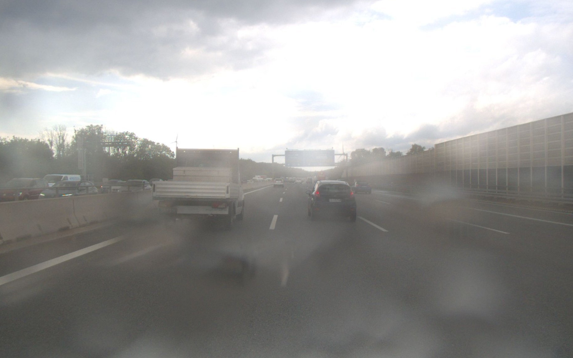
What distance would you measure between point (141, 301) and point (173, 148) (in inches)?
340

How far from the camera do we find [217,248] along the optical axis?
11086 mm

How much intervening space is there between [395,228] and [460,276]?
26.8 feet

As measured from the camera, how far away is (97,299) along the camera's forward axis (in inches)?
251

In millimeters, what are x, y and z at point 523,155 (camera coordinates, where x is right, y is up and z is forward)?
(17373, 1618, 36847)

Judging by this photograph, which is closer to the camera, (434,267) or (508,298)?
(508,298)

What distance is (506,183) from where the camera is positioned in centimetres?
3977

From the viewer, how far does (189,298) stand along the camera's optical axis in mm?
6414

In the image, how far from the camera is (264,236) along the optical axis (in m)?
13.6

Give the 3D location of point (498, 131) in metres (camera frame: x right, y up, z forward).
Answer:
(17.40, 3.74, 41.22)

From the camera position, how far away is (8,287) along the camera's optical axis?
22.5ft

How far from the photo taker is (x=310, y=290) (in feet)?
22.9

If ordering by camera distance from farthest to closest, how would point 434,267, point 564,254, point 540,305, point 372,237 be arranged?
point 372,237 > point 564,254 > point 434,267 > point 540,305

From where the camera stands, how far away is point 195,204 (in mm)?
11847

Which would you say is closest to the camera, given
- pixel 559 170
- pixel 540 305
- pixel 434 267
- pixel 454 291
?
pixel 540 305

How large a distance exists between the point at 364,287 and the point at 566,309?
8.36ft

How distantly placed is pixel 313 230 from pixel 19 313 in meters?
10.2

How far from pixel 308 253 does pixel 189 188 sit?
3.18 metres

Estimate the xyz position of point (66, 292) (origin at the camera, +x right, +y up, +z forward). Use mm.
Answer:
(-2903, -1430, 6651)

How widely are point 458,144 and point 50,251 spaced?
46829 mm

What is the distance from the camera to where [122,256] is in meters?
9.52

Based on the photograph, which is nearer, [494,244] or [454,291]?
[454,291]

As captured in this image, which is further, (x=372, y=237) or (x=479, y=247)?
(x=372, y=237)
